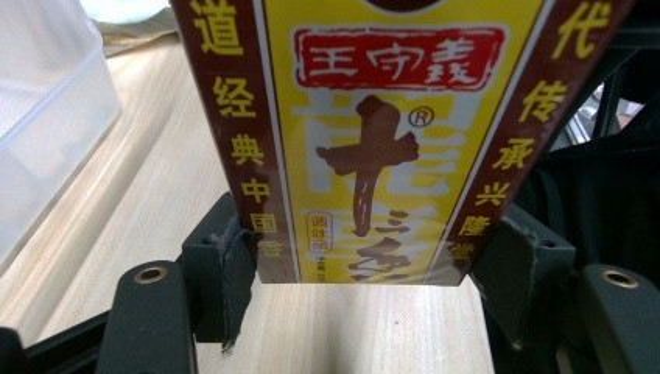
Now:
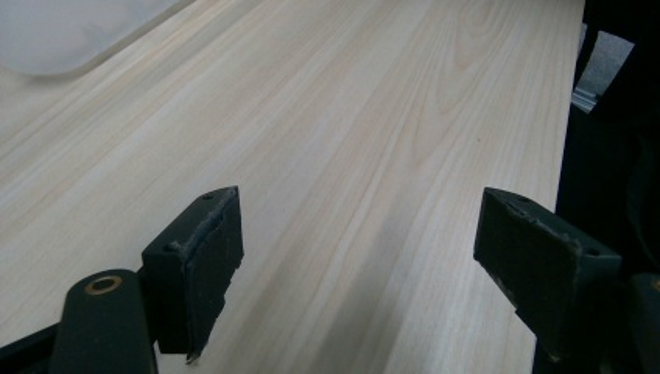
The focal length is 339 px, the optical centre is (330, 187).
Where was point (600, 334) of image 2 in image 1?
on the gripper
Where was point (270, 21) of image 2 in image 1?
[123, 247]
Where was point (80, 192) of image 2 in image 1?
out of view
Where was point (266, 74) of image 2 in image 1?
hidden
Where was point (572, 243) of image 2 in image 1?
on the gripper
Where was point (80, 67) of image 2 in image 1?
out of view
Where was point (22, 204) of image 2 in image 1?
out of view
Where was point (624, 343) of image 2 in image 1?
on the gripper
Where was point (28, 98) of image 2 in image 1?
out of view
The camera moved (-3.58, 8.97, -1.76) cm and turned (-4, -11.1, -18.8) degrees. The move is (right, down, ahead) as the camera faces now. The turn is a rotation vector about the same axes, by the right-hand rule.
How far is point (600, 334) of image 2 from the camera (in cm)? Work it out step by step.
In image 1: it moves with the camera, so can't triangulate
Estimated depth ≈ 6.6 cm
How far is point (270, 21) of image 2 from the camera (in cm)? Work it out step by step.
In image 1: (123, 247)
Lens distortion: small
With the camera's turn undone = (123, 247) rotated by (4, 11.1, 18.8) degrees = (201, 166)
Shift in y = 166 - 21 = 145 px
Pixels from centre = 166 - 187 = -21 px
Depth = (focal length * move down - pixels from centre * move ahead) / shift = (339 * 8.97 - (-21) * (-1.76)) / 145 = (3040.83 - 36.96) / 145 = 3003.87 / 145 = 20.7 cm
